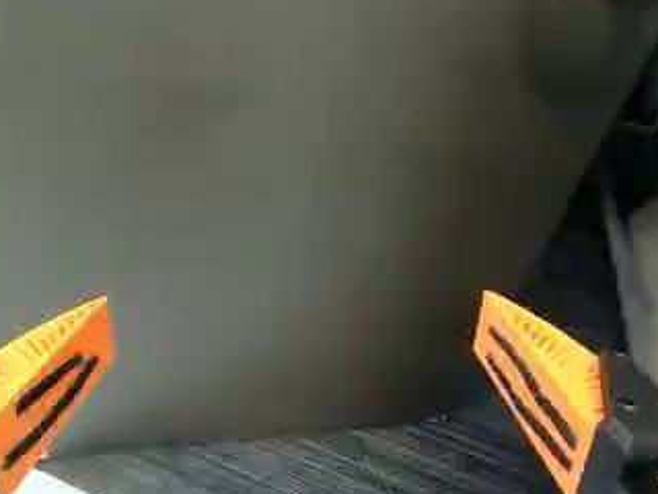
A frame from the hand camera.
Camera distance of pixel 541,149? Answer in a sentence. It's about 63.3 centimeters away.
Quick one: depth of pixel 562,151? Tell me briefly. Roughly 64.2 centimeters from the viewpoint.
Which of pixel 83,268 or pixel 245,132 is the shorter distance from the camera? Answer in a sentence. Pixel 245,132 is nearer.
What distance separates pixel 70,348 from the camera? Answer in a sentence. The camera is 15.6 centimeters from pixel 70,348.
